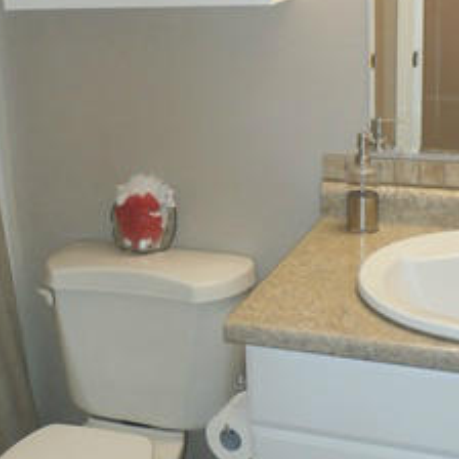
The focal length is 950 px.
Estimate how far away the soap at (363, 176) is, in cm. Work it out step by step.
Opposite edges: (362, 131), (361, 234)
Real size ≈ 20.2 cm
Size in pixels = √((362 − 361)² + (234 − 131)²) = 103 px
Depth = focal length × real size ÷ size in pixels = 950 × 20.2 ÷ 103 = 186.3 cm
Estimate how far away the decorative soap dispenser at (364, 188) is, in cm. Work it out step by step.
Opposite edges: (362, 131), (361, 234)
Real size ≈ 20.2 cm
Size in pixels = √((362 − 361)² + (234 − 131)²) = 103 px
Depth = focal length × real size ÷ size in pixels = 950 × 20.2 ÷ 103 = 186.3 cm
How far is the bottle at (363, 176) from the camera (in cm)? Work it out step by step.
Opposite edges: (362, 131), (361, 234)
Real size ≈ 20.1 cm
Size in pixels = √((362 − 361)² + (234 − 131)²) = 103 px
Depth = focal length × real size ÷ size in pixels = 950 × 20.1 ÷ 103 = 185.4 cm
